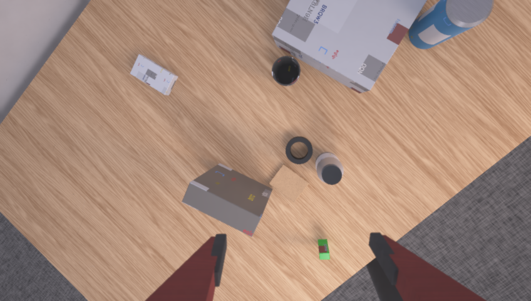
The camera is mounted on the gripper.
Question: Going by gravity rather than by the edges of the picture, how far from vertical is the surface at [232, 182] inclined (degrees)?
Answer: approximately 0 degrees

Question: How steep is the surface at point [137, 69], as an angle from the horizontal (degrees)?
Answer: approximately 0 degrees

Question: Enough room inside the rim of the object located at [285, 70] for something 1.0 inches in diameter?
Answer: yes

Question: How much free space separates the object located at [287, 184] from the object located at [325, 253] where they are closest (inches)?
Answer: approximately 3.4 inches

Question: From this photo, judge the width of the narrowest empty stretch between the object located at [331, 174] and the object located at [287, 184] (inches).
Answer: approximately 1.1 inches

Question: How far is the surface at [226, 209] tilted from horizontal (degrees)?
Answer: approximately 0 degrees

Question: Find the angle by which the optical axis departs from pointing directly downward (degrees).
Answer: approximately 11 degrees

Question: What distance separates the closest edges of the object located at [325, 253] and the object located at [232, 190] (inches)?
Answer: approximately 4.8 inches

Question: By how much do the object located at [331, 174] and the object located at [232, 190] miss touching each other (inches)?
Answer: approximately 3.6 inches

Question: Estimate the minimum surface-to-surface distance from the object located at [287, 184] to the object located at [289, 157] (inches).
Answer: approximately 0.6 inches

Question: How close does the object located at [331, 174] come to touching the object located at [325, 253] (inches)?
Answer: approximately 5.0 inches

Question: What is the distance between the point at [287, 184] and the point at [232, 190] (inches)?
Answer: approximately 4.9 inches

